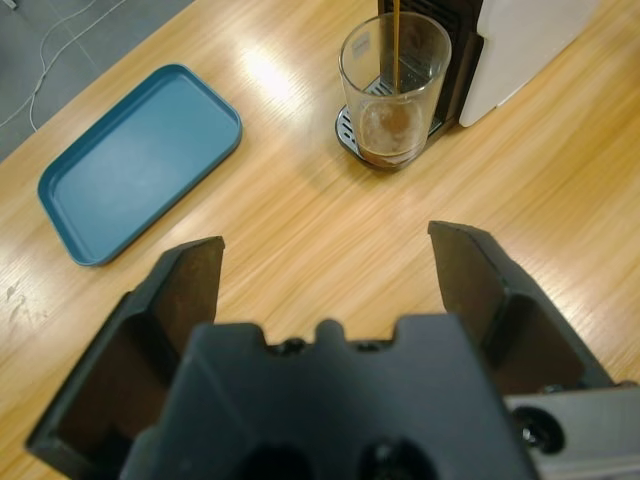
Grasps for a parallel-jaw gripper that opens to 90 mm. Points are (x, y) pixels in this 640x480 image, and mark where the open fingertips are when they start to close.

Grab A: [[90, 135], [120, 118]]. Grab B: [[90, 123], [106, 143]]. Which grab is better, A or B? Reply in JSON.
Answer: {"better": "B", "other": "too_narrow"}

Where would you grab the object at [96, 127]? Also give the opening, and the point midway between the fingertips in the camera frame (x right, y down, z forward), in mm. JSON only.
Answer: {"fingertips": [[174, 179], [198, 206]], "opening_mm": 50, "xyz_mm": [-153, -73, 323]}

